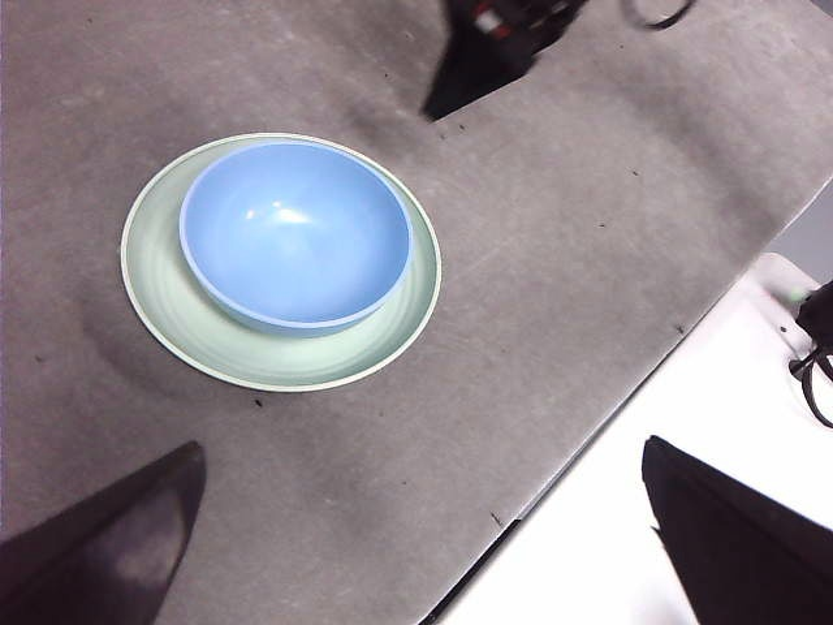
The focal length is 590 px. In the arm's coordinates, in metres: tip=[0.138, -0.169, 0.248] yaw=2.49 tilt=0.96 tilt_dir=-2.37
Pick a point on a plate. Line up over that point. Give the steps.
Plate: pixel (162, 305)
Going straight down, the gripper lands at: (337, 608)
Error right in the image ≈ -0.121 m
Error up in the image ≈ 0.158 m
Image right, in the arm's axes = (cos(yaw), sin(yaw)) = (cos(2.49), sin(2.49)) = (-0.795, 0.606)
Image up, in the arm's axes = (-sin(yaw), cos(yaw)) = (-0.606, -0.795)
Move = error right · image right + error up · image up = -0.121 · (-0.795, 0.606) + 0.158 · (-0.606, -0.795) = (0.000, -0.199) m
Goal = tip + move = (0.138, -0.169) + (0.000, -0.199) = (0.138, -0.368) m
Length of the move = √(0.000² + (-0.199)²) = 0.199 m
Lined up already (within 0.02 m)? 0.199 ≥ 0.02, so no
